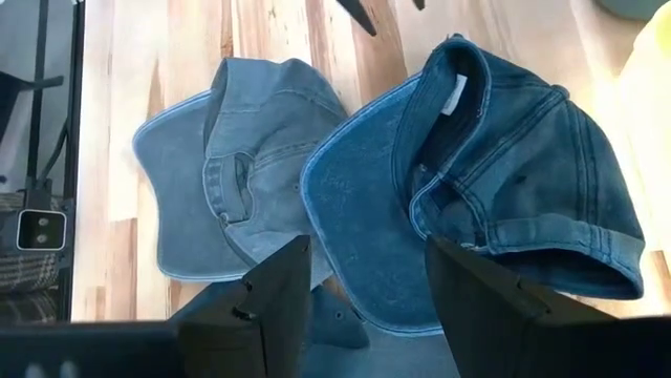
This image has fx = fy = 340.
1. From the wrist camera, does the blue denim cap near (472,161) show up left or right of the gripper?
right
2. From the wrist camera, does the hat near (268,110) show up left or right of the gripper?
left
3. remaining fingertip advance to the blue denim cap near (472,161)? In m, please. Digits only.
0.156
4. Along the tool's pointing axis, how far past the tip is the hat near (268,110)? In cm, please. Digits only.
19.9
